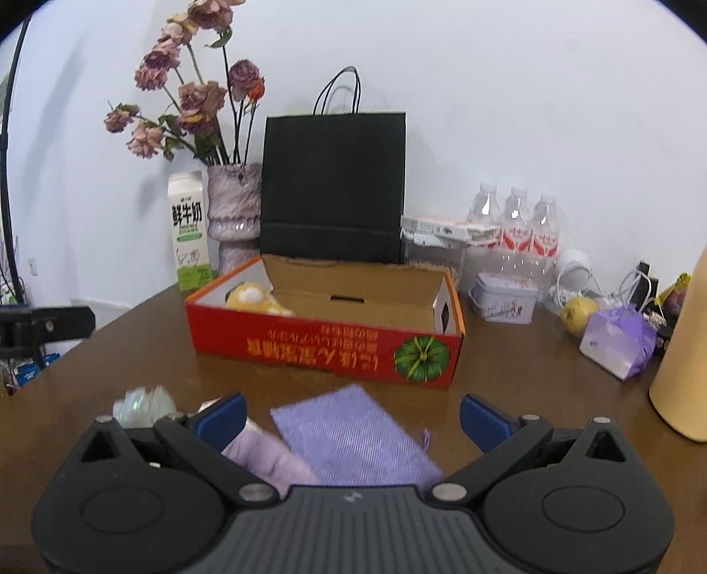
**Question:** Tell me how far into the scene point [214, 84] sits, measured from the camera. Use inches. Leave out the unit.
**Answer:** 15.5

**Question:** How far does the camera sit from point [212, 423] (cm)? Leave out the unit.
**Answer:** 9.9

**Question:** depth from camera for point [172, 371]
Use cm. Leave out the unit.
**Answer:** 35.7

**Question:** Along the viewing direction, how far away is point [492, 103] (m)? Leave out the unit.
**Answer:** 0.487

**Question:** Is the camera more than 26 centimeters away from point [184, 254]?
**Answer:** yes

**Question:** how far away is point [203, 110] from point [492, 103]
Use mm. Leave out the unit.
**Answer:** 521

